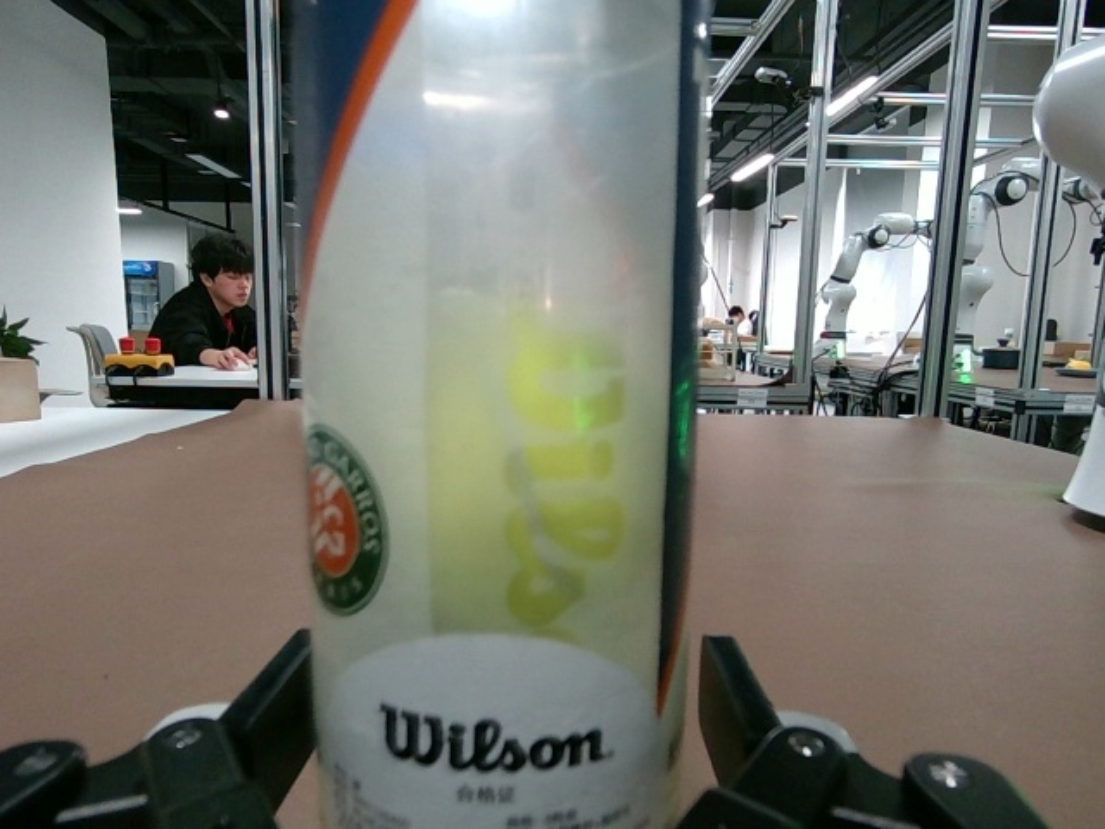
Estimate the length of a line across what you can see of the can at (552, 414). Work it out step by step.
True span ≈ 6.4 cm
Endpoints: (304, 414), (696, 414)
Span in the image = 696 - 304 = 392 px
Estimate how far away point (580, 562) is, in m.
0.100
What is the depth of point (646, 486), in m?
0.103
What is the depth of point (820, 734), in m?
0.108
